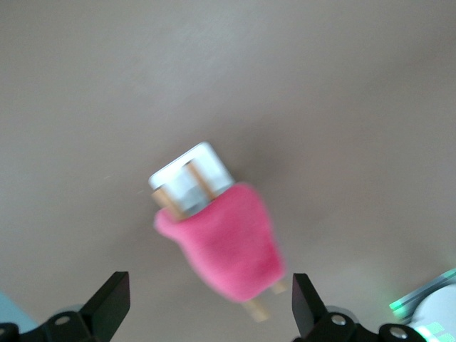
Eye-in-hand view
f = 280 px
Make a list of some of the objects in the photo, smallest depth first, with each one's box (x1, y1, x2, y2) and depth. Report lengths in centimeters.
pink cloth: [155, 183, 285, 302], 35.2 cm
light blue object: [149, 142, 234, 215], 44.4 cm

